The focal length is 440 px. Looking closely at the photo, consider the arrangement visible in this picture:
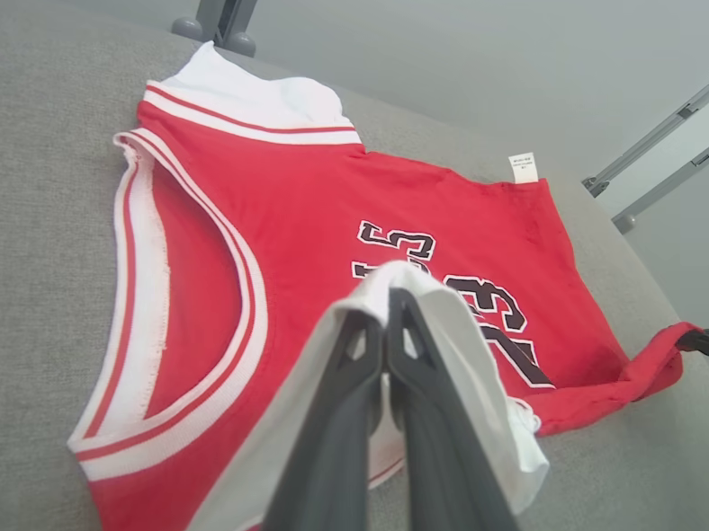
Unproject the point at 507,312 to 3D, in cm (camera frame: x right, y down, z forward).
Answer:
(11.8, 3.6, 33.2)

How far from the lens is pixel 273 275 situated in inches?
9.81

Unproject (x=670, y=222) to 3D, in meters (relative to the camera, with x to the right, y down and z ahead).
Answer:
(0.793, -0.109, 1.034)

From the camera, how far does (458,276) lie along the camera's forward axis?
1.072ft

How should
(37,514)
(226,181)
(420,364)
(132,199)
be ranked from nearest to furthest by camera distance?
(420,364)
(37,514)
(132,199)
(226,181)

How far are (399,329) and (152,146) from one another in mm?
198

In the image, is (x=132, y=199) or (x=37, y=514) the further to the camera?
(x=132, y=199)

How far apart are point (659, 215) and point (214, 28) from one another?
1087 millimetres

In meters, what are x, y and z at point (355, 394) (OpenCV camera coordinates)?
(0.000, 0.022, 0.075)

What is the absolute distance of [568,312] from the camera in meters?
0.372

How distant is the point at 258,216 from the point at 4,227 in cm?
11.9

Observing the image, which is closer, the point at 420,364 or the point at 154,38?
the point at 420,364

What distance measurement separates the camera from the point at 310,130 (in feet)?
1.073

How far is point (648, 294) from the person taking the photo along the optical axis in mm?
545

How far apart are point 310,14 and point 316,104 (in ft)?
1.243

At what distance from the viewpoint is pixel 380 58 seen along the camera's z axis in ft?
2.390

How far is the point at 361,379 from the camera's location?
7.8cm

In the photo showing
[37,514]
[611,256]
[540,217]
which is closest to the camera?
[37,514]

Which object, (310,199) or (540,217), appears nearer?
(310,199)

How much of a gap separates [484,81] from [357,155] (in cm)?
58.5

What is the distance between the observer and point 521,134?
0.956 meters

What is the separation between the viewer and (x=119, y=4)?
0.566 m

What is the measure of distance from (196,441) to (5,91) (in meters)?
0.215
